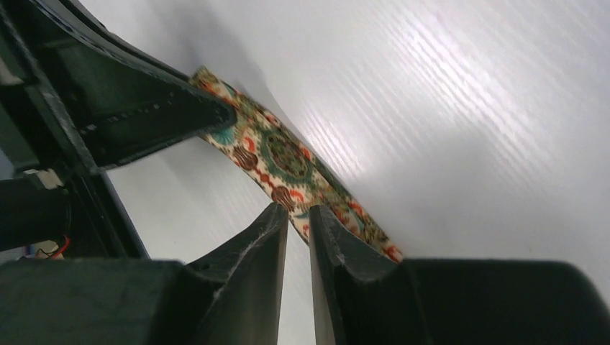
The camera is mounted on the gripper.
approach-axis distance from the fingertips to the fabric at (259, 144) = 56 mm.
the fabric at (259, 144) lateral side relative to the gripper = Left.
